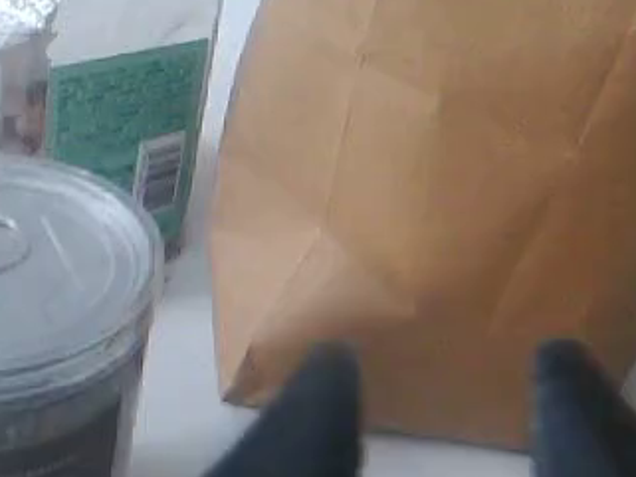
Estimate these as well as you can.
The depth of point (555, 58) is 27.6 cm.
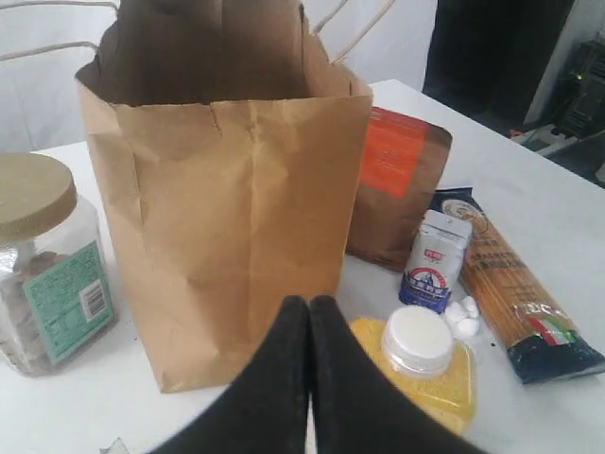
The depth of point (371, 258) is 55.1 cm.
